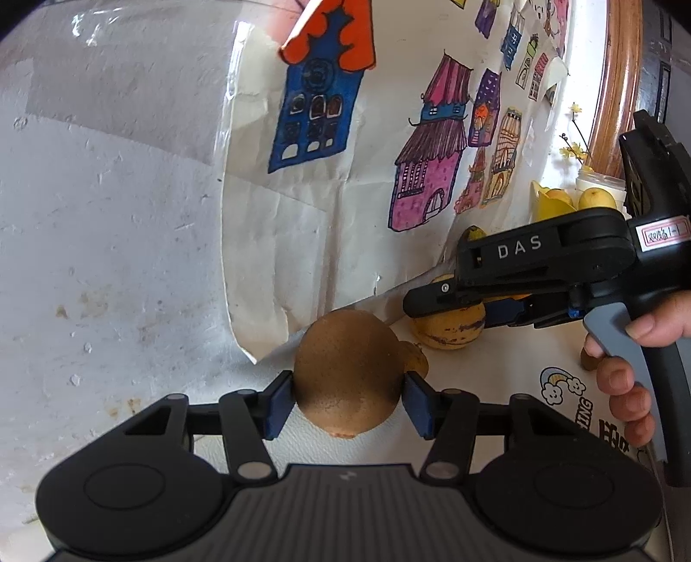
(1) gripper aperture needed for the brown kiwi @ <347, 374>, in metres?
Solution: About 0.053 metres across.
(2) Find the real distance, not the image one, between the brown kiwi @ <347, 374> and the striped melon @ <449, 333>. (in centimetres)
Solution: approx 9.6 centimetres
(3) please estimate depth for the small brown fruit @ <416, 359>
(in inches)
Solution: Close to 6.9 inches.
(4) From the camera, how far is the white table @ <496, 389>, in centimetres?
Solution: Around 19.6 centimetres.
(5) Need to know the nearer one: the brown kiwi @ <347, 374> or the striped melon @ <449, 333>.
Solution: It's the brown kiwi.
